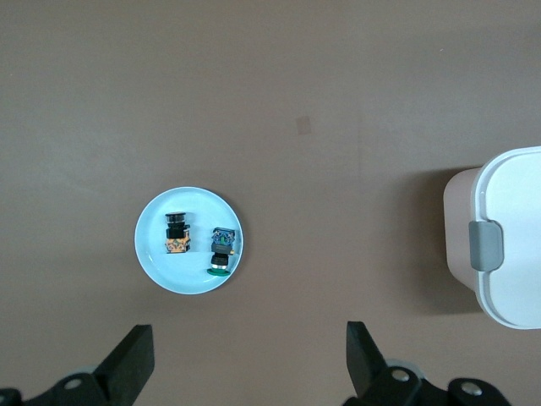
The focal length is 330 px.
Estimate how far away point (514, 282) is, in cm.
41.5
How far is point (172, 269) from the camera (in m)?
0.573
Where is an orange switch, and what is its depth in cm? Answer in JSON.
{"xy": [177, 235], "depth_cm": 54.0}
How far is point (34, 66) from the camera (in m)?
0.554
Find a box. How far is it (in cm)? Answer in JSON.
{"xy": [507, 238], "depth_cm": 41.2}
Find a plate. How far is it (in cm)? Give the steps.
Location: (197, 202)
Edges: (134, 241), (243, 241)
Size in the image = 243 - 134 = 109 px
Actual size ≈ 18.5 cm
Distance = focal length × actual size / size in the image = 330 × 18.5 / 109 = 56.0 cm
